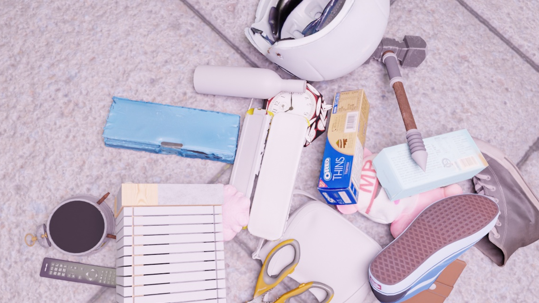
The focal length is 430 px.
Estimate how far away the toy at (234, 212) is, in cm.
69.7
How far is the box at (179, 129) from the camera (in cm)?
76.3
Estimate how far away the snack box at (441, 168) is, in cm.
71.1
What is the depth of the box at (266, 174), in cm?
71.9
